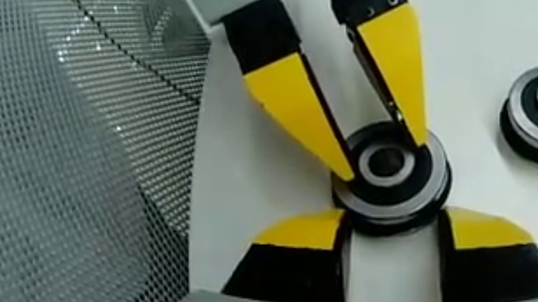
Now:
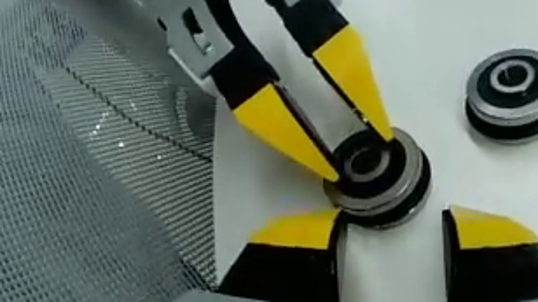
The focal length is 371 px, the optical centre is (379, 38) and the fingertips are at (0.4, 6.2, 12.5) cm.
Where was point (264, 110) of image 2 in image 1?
[282, 82]
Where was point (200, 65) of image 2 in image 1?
[212, 8]
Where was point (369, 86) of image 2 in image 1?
[416, 80]
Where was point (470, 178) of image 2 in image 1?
[493, 198]
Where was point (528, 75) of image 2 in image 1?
out of view
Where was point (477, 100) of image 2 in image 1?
[519, 114]
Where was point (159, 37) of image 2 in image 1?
out of view
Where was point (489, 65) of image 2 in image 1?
[537, 77]
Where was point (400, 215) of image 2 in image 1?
[413, 226]
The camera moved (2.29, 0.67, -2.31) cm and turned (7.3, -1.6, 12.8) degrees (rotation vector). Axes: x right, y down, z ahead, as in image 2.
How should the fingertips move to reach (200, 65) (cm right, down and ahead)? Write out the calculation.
In image 1: (212, 8)
Lens distortion: too large to triangulate
Estimated depth ≈ 14.3 cm
Right of the camera ≈ -7.5 cm
Down from the camera ≈ 1.2 cm
From the fingertips = (right, down, depth) − fingertips = (-7.5, 1.2, 14.3) − (0.4, 6.2, 12.5) = (-7.9, -5.0, 1.8) cm
Would closing now pinch that exact spot? no
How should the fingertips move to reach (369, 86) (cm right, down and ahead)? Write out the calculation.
In image 1: (416, 80)
Lens distortion: small
Corrected for the turn = (416, 80) rotated by (-7.3, 1.6, -12.8) degrees = (441, 118)
Parallax in x = 441 − 369 = 72 px
Pixels from centre = 441 − 379 = 62 px
Depth = (focal length × move right − pixels from centre × move ahead) ÷ parallax = (371 × 2.29 − 62 × (-2.31)) ÷ 72 = (849.59 − (-143.22)) ÷ 72 = 992.81 ÷ 72 = 13.8 cm
Right of the camera = (x − centre x) × depth ÷ focal length = (369 − 379) × 13.8 ÷ 371 = -0.4 cm
Down from the camera = (y − centre y) × depth ÷ focal length = (86 − 38) × 13.8 ÷ 371 = 1.8 cm
From the fingertips = (right, down, depth) − fingertips = (-0.4, 1.8, 13.8) − (0.4, 6.2, 12.5) = (-0.8, -4.4, 1.3) cm
Would closing now pinch that exact spot? no
